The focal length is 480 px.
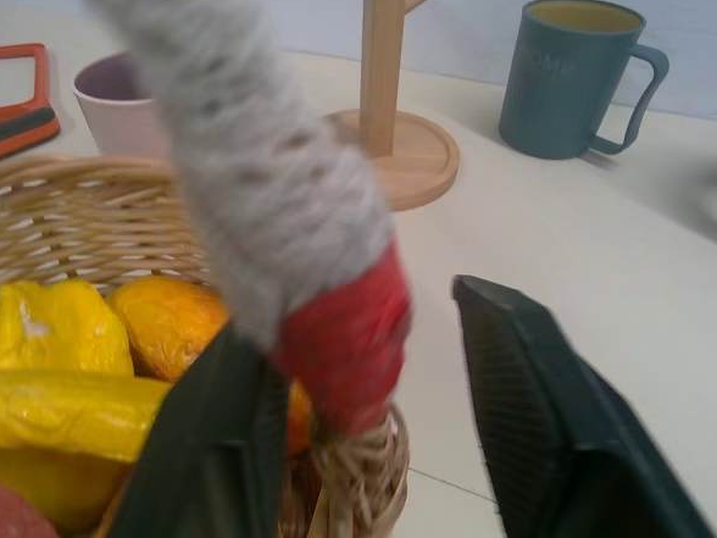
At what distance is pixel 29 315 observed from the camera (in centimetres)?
18.1

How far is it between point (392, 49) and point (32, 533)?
0.300 meters

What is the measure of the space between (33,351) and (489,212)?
11.15 inches

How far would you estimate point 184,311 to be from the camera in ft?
0.650

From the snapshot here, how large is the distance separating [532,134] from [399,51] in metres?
0.139

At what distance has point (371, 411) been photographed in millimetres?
68

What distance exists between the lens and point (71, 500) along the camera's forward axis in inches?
6.17

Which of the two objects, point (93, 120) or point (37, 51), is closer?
point (93, 120)

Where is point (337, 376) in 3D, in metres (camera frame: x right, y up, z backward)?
(-0.003, -0.014, -0.063)

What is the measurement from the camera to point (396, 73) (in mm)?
320

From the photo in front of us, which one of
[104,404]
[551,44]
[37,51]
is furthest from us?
[37,51]

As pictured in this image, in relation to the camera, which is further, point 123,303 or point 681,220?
point 681,220

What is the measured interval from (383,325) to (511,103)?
37.4 centimetres

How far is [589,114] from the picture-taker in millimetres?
360

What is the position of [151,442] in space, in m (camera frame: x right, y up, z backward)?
(-0.026, -0.022, -0.060)

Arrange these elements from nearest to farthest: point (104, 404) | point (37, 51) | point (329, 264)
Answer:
point (329, 264), point (104, 404), point (37, 51)

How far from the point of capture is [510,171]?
383 mm

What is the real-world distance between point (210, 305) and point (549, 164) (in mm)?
302

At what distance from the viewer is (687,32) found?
0.401m

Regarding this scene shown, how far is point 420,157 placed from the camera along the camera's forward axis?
0.366 metres

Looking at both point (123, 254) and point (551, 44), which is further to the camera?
point (551, 44)

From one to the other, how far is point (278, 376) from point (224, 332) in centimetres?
1.2

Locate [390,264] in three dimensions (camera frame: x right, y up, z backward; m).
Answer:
(0.004, 0.001, -0.062)
